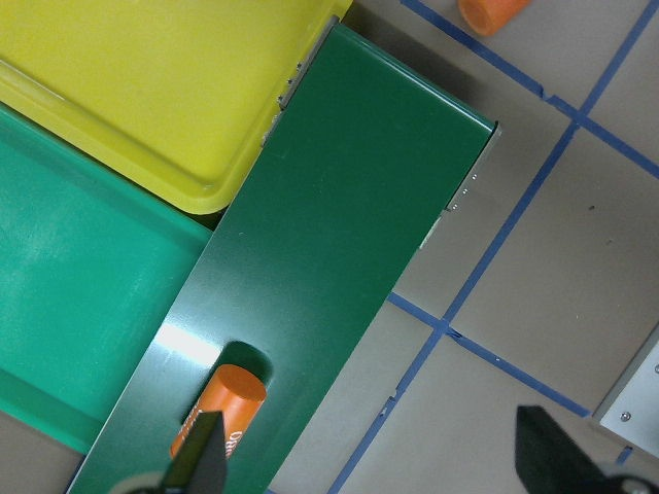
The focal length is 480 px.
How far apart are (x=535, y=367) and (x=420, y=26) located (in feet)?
1.155

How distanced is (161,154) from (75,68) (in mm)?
105

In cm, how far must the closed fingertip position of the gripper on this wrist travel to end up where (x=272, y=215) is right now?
24.7

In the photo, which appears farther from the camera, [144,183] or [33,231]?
[33,231]

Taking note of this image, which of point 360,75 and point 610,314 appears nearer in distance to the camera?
point 360,75

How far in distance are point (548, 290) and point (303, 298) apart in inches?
9.90

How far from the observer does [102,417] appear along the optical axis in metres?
0.480

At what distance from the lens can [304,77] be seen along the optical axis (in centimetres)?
36.8

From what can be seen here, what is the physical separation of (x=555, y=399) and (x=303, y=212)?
333mm

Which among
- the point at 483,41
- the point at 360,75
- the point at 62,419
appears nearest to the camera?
the point at 360,75

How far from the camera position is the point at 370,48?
0.367 meters

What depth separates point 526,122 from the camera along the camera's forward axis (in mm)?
449

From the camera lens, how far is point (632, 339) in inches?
19.18

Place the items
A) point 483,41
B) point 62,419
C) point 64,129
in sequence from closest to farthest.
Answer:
point 64,129 → point 483,41 → point 62,419

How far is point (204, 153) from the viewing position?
1.452 ft

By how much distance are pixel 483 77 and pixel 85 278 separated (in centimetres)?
41.8

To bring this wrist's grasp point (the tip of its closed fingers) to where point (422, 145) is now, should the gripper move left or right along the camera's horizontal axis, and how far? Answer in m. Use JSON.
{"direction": "right", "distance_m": 0.060}

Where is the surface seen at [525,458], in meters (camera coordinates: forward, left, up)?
(0.138, -0.056, -0.061)

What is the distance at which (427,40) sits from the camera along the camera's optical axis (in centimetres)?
43.4

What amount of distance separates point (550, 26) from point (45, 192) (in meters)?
0.489

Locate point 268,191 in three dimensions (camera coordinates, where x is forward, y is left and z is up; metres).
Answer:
(0.381, 0.050, 0.044)

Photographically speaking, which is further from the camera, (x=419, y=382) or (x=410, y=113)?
(x=419, y=382)

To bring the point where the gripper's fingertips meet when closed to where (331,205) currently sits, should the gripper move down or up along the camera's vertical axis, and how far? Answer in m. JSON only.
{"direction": "up", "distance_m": 0.091}

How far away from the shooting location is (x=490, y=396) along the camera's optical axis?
19.38 inches

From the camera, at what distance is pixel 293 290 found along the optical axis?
0.395 metres

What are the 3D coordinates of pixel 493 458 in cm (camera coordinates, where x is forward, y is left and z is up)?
(50.4, -17.1, -22.3)

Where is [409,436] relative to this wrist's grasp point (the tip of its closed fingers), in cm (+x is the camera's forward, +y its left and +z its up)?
(33.6, -6.9, -13.9)
